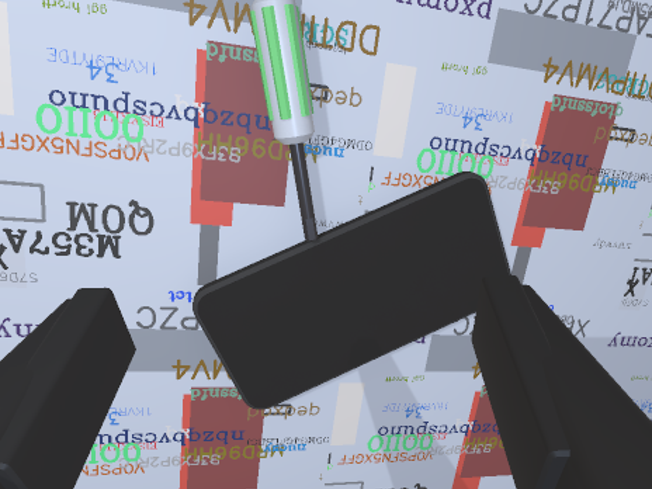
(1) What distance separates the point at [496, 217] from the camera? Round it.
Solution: It's 0.23 m away.
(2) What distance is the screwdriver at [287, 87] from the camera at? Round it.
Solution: Estimated at 0.18 m.
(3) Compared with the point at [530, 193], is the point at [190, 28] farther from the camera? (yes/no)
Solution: No
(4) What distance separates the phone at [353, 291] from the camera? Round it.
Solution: Somewhere near 0.22 m.
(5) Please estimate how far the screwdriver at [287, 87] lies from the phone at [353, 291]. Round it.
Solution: Around 0.09 m.
